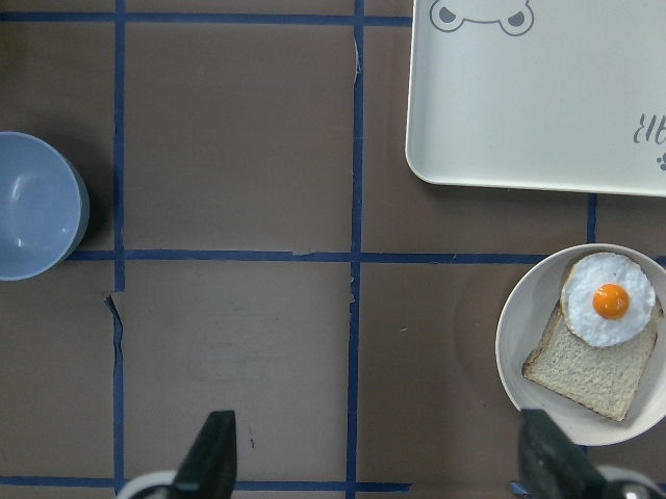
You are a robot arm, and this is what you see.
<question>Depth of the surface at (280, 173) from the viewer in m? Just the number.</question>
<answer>0.490</answer>
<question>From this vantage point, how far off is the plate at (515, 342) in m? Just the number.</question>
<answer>0.486</answer>
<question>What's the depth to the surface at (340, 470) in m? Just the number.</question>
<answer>0.500</answer>
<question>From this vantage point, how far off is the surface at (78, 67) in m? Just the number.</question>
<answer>0.485</answer>
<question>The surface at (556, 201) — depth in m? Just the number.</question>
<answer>0.491</answer>
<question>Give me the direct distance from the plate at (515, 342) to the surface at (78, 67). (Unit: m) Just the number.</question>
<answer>0.521</answer>
